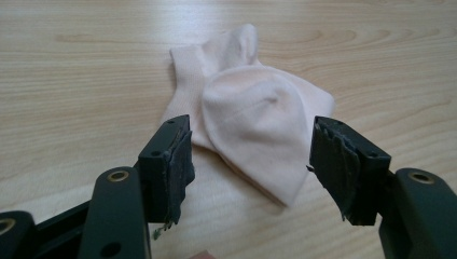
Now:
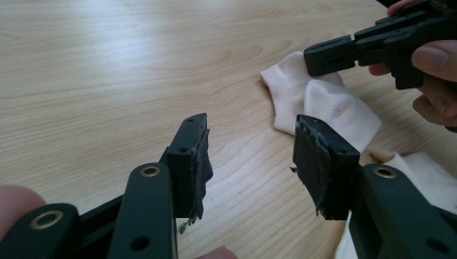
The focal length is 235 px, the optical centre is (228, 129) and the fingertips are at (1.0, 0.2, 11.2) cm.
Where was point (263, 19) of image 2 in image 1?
[360, 4]
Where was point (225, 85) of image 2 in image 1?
[314, 66]
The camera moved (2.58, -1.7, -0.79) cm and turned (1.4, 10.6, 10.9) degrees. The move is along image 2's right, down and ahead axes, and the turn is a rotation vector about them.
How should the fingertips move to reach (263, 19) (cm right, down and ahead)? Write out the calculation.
Same point in image 1: (360, 4)
Lens distortion: small
Without the rotation = (360, 4) rotated by (-1.4, -10.6, -10.9) degrees = (284, 3)
Disparity in x = 284 - 263 = 21 px
Pixels from centre = 284 - 228 = 56 px
Depth = (focal length * move right - pixels from centre * move ahead) / disparity = (235 * 2.58 - 56 * (-0.79)) / 21 = (606.3 - (-44.24)) / 21 = 650.54 / 21 = 31.0 cm
Right of the camera = (x - centre x) * depth / focal length = (263 - 228) * 31.0 / 235 = 4.6 cm
Down from the camera = (y - centre y) * depth / focal length = (19 - 129) * 31.0 / 235 = -14.5 cm
From the fingertips = (right, down, depth) - fingertips = (4.6, -14.5, 31.0) - (1.0, 0.2, 11.2) = (3.6, -14.7, 19.8) cm
Would the fingertips close on that exact spot? no
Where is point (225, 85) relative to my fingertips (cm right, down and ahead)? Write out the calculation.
Same point in image 1: (314, 66)
Lens distortion: small
Without the rotation = (314, 66) rotated by (-1.4, -10.6, -10.9) degrees = (255, 64)
Disparity in x = 255 - 225 = 30 px
Pixels from centre = 255 - 228 = 27 px
Depth = (focal length * move right - pixels from centre * move ahead) / disparity = (235 * 2.58 - 27 * (-0.79)) / 30 = (606.3 - (-21.33)) / 30 = 627.63 / 30 = 20.9 cm
Right of the camera = (x - centre x) * depth / focal length = (225 - 228) * 20.9 / 235 = -0.3 cm
Down from the camera = (y - centre y) * depth / focal length = (85 - 129) * 20.9 / 235 = -3.9 cm
From the fingertips = (right, down, depth) - fingertips = (-0.3, -3.9, 20.9) - (1.0, 0.2, 11.2) = (-1.3, -4.1, 9.7) cm
Would the fingertips close on that exact spot? no
